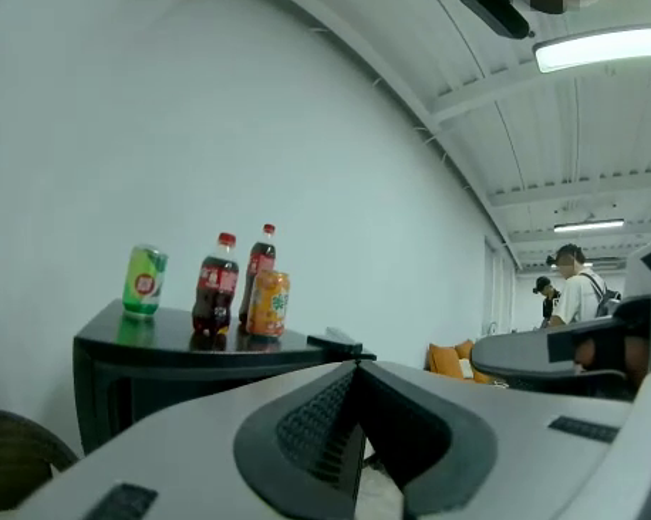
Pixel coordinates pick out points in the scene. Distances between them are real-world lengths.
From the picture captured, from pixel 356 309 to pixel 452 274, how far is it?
1.247 metres

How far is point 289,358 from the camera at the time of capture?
0.284m

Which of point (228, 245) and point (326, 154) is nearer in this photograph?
point (228, 245)

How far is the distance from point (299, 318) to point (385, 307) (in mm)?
568

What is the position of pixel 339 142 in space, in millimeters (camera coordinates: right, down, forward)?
(63, -627, 1058)

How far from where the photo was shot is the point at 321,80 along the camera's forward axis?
100.9 cm

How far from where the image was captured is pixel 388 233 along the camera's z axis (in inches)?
49.54

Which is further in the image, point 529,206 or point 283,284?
point 529,206

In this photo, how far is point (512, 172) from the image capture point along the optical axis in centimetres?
181.3

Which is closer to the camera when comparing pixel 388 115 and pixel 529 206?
pixel 388 115

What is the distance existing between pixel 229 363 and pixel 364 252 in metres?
0.969

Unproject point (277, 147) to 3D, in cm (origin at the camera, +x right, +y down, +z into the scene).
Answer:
(-21.1, -48.4, 85.8)

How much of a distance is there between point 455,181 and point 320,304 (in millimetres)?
2025

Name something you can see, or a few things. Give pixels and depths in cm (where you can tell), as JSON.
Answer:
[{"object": "green can", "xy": [145, 280]}, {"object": "black counter", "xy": [130, 385]}, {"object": "orange can", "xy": [269, 304], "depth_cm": 34.7}]

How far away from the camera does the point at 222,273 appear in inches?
12.39

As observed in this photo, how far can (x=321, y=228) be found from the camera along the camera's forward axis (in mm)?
976

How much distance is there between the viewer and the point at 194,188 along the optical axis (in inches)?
26.24

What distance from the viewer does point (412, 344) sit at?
4.507 ft
